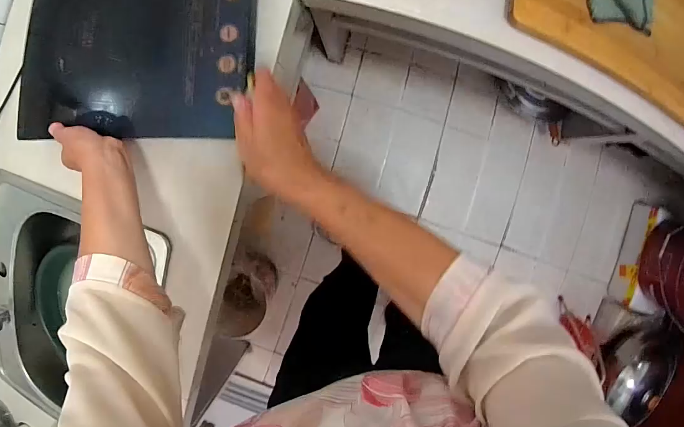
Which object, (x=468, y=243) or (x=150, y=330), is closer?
(x=150, y=330)

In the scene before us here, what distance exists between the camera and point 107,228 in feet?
1.002

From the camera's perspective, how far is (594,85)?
0.438m

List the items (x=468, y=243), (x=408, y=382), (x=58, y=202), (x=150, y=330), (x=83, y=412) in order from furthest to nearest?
(x=468, y=243) > (x=58, y=202) > (x=408, y=382) > (x=150, y=330) > (x=83, y=412)

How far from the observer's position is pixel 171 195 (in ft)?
1.493

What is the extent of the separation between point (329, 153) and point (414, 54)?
0.429 meters

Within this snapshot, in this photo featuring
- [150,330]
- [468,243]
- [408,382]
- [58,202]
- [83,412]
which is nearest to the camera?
[83,412]

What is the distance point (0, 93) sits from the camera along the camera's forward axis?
1.539ft

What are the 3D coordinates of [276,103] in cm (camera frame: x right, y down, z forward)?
(-5.7, -10.0, 33.6)

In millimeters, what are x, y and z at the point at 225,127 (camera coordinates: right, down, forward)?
(-120, -91, 381)

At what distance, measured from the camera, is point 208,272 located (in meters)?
0.468

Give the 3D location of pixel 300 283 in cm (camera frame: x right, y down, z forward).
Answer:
(-14.1, 24.1, 130.9)

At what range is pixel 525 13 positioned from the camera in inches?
14.77

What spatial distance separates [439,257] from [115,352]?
0.255 m

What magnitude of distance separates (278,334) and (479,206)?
0.827 m

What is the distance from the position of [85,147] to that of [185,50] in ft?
0.512

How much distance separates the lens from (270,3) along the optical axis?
42.1 centimetres

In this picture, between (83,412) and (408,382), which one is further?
(408,382)

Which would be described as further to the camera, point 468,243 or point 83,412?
point 468,243

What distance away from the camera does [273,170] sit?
323 mm

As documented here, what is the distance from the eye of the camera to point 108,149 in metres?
0.352

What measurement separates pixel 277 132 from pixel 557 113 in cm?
112.0

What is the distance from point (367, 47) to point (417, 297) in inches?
41.04
